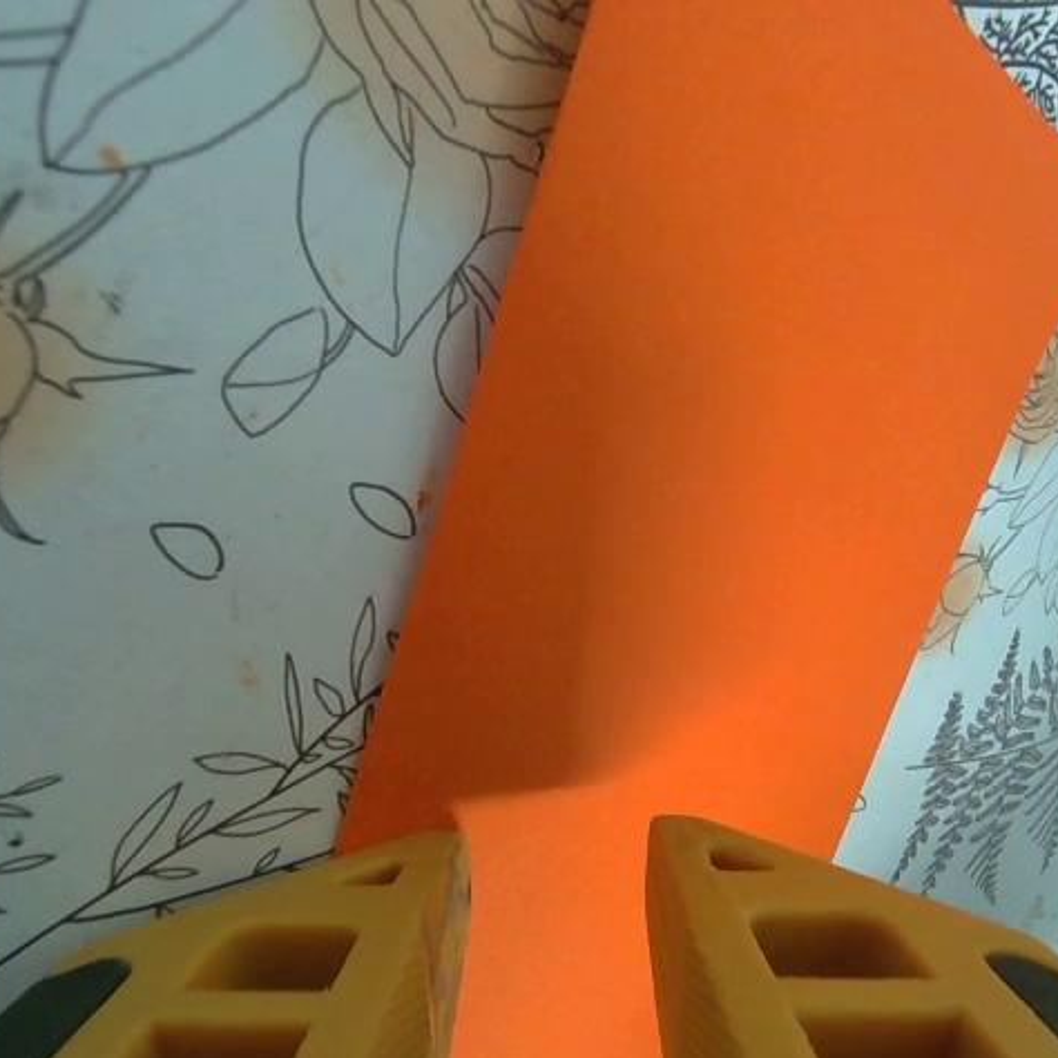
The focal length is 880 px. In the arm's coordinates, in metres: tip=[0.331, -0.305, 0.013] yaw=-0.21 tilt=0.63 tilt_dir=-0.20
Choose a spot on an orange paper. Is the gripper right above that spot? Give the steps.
Orange paper: at (806, 244)
Going straight down, the gripper lands at: (526, 839)
Offset right in the image ≈ 0.036 m
Offset up in the image ≈ 0.060 m
Image right, in the arm's axes = (cos(yaw), sin(yaw)) = (cos(-0.21), sin(-0.21)) = (0.978, -0.208)
Image up, in the arm's axes = (-sin(yaw), cos(yaw)) = (0.208, 0.978)
Move = offset right × image right + offset up × image up = 0.036 × (0.978, -0.208) + 0.060 × (0.208, 0.978) = (0.048, 0.051) m
New position = tip + move = (0.331, -0.305) + (0.048, 0.051) = (0.379, -0.254) m
Distance to move = √(0.048² + 0.051²) = 0.070 m
Lined up (within 0.02 m)? 0.070 ≥ 0.02, so no
